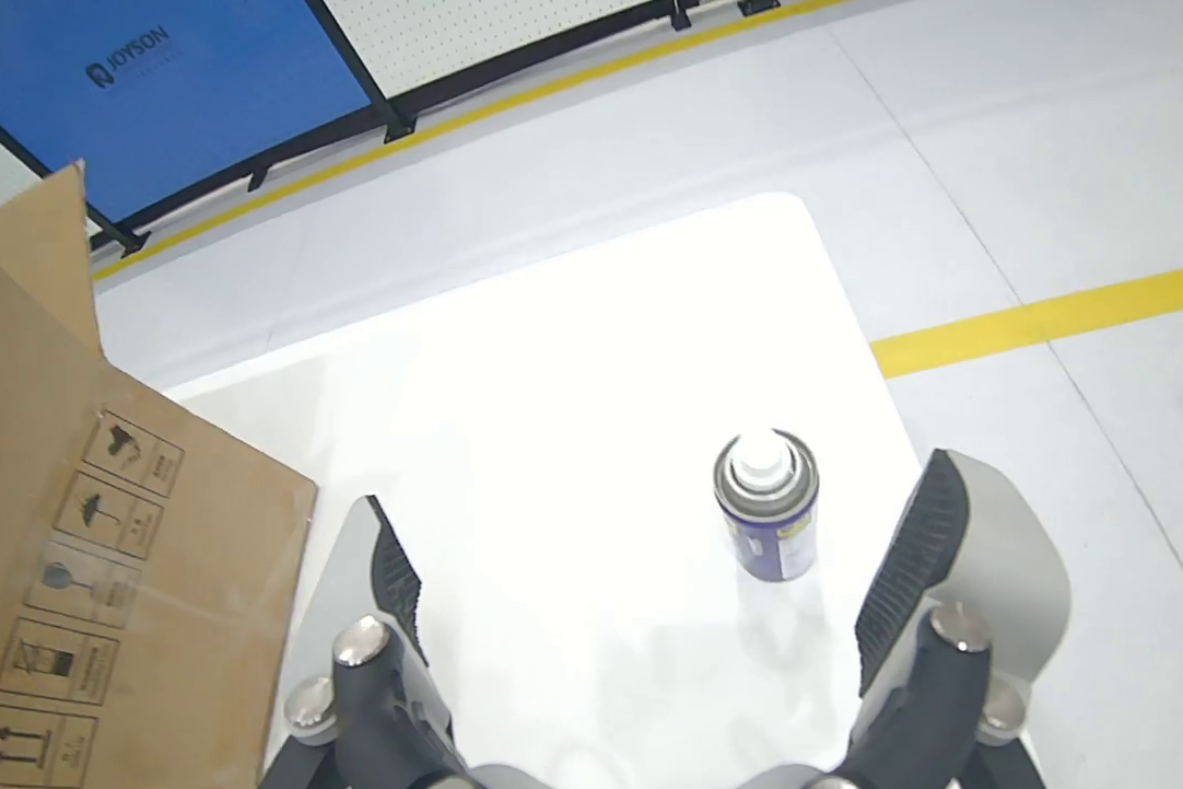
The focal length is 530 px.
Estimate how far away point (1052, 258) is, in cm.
107.0
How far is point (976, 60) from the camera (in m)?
1.418
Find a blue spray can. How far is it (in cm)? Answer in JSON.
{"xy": [768, 515], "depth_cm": 22.3}
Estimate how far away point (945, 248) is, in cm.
114.9
